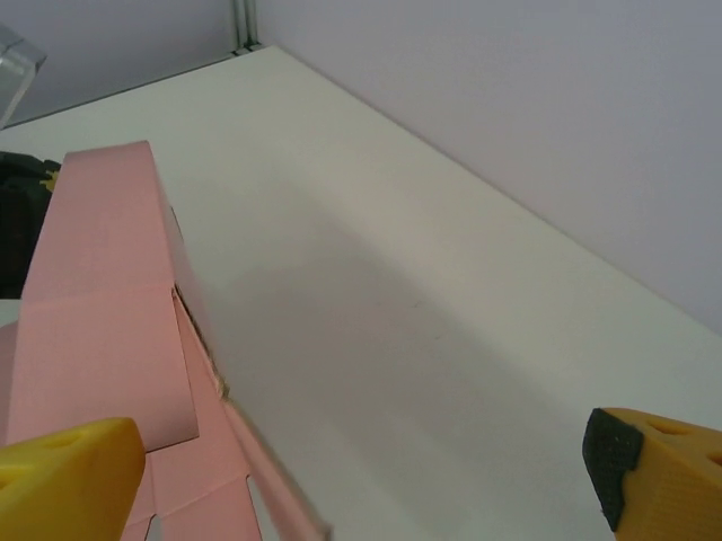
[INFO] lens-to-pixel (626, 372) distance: 427 mm
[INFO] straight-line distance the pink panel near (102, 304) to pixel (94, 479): 79 mm
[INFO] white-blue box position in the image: can't see any white-blue box
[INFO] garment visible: false
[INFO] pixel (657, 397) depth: 414 mm
